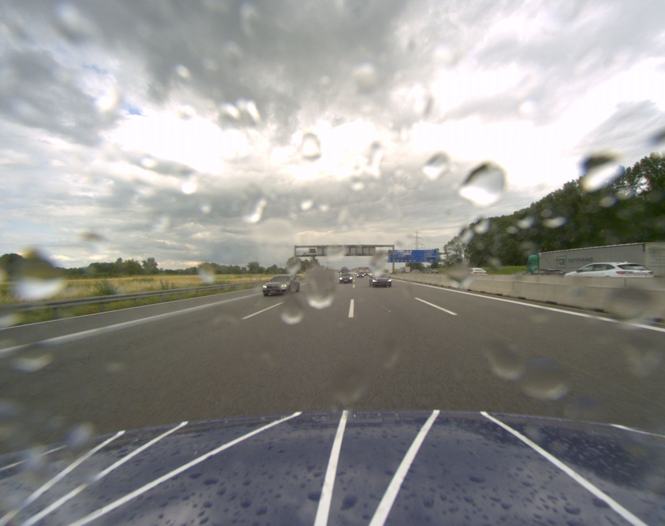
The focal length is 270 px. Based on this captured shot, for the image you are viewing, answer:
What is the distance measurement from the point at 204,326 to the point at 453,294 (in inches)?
551

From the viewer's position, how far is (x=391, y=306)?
12022 millimetres

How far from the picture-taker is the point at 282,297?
18.7 metres

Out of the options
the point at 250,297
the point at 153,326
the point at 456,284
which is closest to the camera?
the point at 153,326

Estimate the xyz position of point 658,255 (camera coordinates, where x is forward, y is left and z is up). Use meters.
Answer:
(21.42, -27.79, 0.71)

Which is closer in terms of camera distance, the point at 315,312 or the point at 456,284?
the point at 315,312

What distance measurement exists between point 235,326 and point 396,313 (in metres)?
5.70

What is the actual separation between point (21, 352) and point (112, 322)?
4288 mm

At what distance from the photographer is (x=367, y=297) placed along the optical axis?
1628 centimetres

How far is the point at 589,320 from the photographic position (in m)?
7.46

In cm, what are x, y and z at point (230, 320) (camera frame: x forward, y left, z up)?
(1018, 379, -213)

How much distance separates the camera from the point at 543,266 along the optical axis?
35.6m

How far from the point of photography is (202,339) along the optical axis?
7194 mm

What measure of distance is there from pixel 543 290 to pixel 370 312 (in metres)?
7.80

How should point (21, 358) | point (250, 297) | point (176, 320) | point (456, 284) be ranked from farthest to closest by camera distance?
point (456, 284) > point (250, 297) > point (176, 320) > point (21, 358)

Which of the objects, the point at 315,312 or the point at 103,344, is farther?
the point at 315,312

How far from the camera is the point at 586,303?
8.91 metres

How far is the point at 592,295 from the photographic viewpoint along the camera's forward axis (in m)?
8.75

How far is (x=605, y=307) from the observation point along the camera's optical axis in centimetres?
819

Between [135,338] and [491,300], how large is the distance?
14.5m

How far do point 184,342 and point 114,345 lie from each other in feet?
5.61

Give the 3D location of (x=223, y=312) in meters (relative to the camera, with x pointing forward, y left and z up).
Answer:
(12.14, 4.80, -2.22)

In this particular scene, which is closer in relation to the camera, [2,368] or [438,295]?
[2,368]
